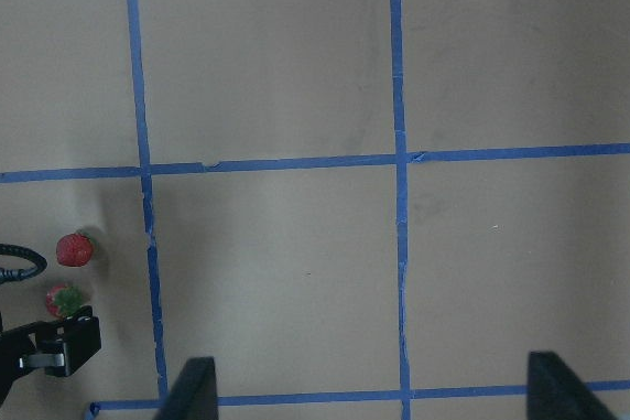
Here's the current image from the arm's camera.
1. Looking down the gripper's axis, how far ahead of the tips is the strawberry at (x=75, y=247)?
30.1 cm ahead.
2. State the lateral offset of the strawberry at (x=75, y=247) with respect to the gripper tips.
Approximately 24.7 cm to the left.
